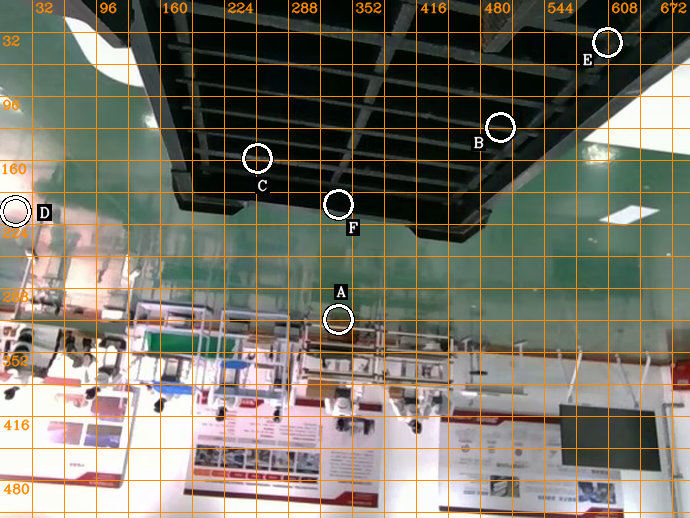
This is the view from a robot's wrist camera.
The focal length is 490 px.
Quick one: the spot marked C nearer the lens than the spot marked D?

yes

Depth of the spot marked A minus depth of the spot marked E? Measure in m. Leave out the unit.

5.46

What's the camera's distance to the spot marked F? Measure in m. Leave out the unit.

0.55

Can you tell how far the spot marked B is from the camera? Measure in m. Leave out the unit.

0.41

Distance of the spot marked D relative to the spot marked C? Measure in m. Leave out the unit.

3.40

